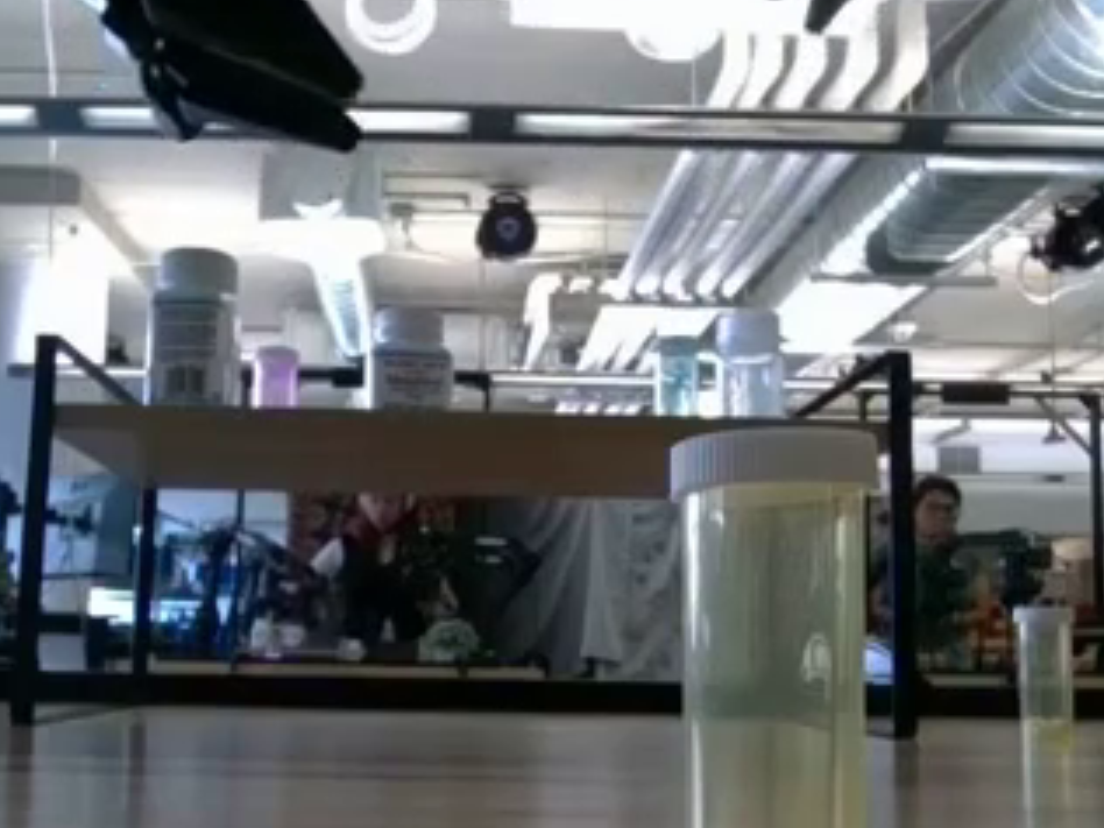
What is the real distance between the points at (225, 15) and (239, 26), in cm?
0.6
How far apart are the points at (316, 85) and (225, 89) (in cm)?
7.3
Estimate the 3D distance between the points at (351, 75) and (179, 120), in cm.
11.6
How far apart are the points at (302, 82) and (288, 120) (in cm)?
5.4
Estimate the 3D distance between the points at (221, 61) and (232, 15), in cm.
7.2
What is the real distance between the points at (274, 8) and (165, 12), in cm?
3.9
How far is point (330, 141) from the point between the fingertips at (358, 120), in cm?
2.5
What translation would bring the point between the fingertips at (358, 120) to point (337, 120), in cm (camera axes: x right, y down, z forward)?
-1.0, -0.8, 2.2
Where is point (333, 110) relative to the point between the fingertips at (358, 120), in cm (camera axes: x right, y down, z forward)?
-1.2, -1.2, 2.2
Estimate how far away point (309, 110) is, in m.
0.467
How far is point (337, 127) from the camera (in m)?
0.467
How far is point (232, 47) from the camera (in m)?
0.404
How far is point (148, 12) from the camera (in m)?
0.454
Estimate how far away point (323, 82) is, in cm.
41.5
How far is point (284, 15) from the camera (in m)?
0.408
